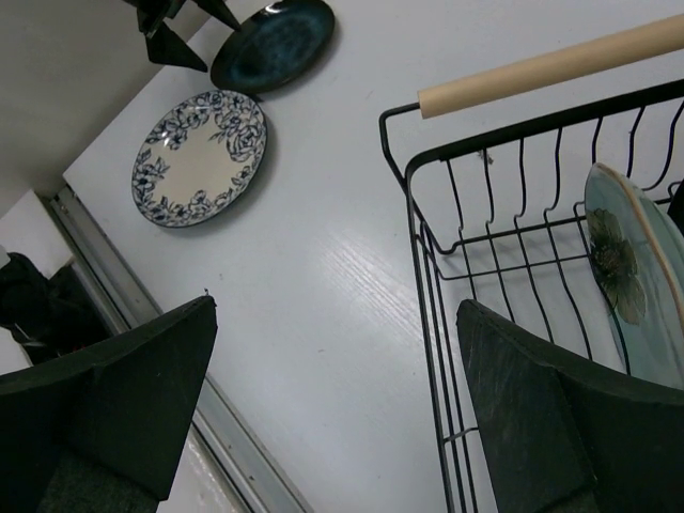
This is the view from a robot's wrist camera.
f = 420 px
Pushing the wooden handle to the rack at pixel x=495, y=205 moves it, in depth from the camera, farther
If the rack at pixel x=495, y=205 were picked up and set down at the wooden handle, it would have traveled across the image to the right.
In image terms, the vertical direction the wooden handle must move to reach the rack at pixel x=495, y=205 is down.
